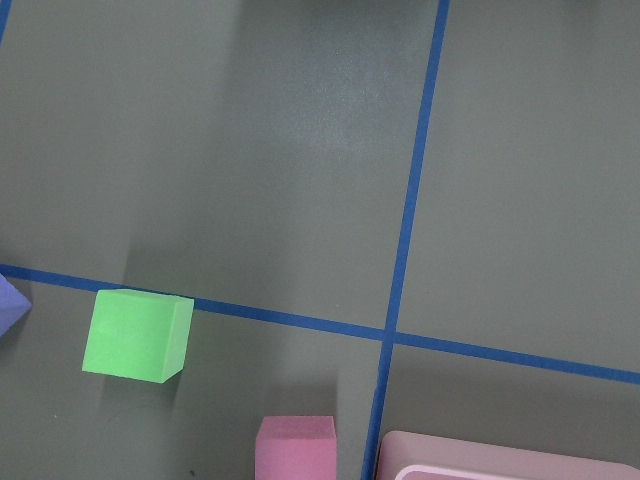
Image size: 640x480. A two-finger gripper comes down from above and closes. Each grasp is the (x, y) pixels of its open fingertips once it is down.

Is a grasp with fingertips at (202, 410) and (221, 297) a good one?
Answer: No

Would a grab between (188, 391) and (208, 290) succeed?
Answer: No

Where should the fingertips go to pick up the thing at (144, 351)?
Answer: [[138, 387], [160, 278]]

